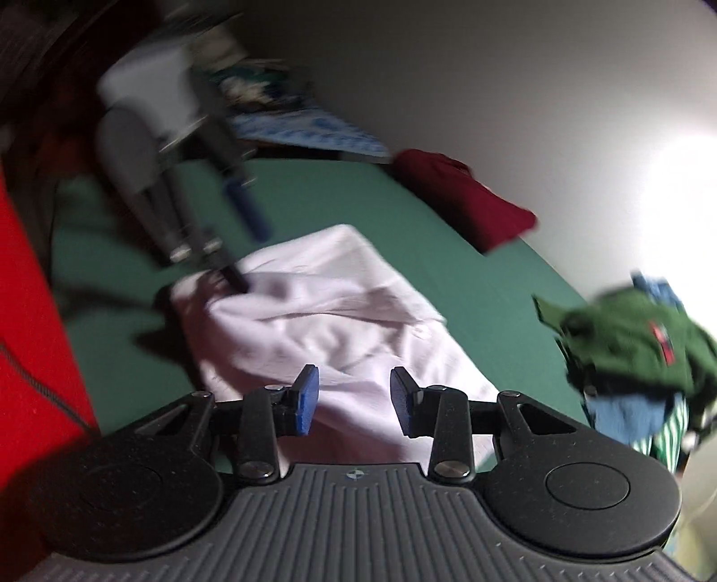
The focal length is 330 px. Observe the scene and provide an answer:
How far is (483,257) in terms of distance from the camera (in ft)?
1.704

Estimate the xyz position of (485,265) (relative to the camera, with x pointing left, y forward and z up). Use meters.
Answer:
(-0.204, 0.500, 0.039)

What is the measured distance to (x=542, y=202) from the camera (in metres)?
0.627

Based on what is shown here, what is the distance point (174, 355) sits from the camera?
0.209 m

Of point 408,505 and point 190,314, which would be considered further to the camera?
point 190,314

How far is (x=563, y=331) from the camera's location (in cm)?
44.0

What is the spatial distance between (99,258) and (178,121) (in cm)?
16.2

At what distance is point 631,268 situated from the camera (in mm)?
508

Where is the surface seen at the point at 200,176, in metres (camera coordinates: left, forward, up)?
(0.207, 0.388, 0.150)

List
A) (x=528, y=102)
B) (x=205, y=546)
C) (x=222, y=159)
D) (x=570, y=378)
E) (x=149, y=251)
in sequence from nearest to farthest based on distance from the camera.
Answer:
1. (x=205, y=546)
2. (x=222, y=159)
3. (x=149, y=251)
4. (x=570, y=378)
5. (x=528, y=102)

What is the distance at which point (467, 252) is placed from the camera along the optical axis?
506 mm

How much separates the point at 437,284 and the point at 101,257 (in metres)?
0.373

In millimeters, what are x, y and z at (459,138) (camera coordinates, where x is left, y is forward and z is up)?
(-252, 728, 373)

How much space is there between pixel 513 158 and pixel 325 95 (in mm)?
693

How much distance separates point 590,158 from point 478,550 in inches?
29.27

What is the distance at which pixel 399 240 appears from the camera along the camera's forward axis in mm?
450

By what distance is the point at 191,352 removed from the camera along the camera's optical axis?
0.214 meters

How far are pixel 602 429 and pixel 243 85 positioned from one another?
3.362 feet

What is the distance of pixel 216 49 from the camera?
86.3 cm

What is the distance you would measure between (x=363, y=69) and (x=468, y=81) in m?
0.368

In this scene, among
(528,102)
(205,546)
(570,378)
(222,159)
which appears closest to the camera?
(205,546)

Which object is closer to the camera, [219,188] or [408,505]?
[408,505]

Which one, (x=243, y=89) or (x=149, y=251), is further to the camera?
(x=243, y=89)
